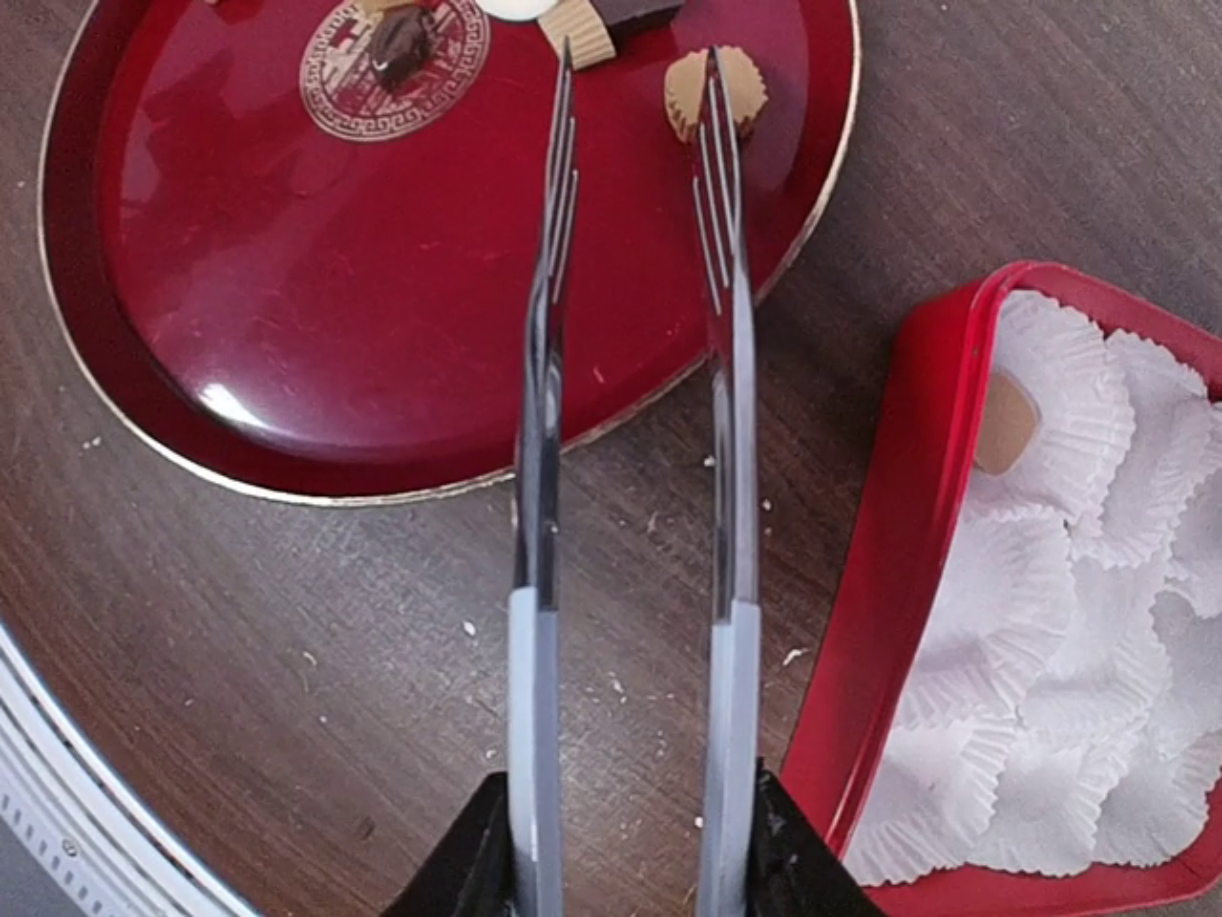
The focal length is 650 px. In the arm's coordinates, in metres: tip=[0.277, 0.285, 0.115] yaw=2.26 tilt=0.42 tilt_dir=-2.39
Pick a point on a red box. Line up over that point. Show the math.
Red box: pixel (944, 344)
Spot straight below the gripper: (640, 633)
Gap right in the picture: about 0.079 m
Gap up in the picture: about 0.080 m
Picture right, in the arm's axes = (cos(yaw), sin(yaw)) = (cos(2.26), sin(2.26)) = (-0.636, 0.772)
Picture up, in the arm's axes = (-sin(yaw), cos(yaw)) = (-0.772, -0.636)
Move = gap right * picture right + gap up * picture up = 0.079 * (-0.636, 0.772) + 0.080 * (-0.772, -0.636) = (-0.112, 0.010) m
Goal = tip + move = (0.277, 0.285) + (-0.112, 0.010) = (0.165, 0.295) m
Distance to move = sqrt((-0.112)^2 + 0.010^2) = 0.112 m
Lined up before moving (within 0.02 m)? 0.112 >= 0.02, so no
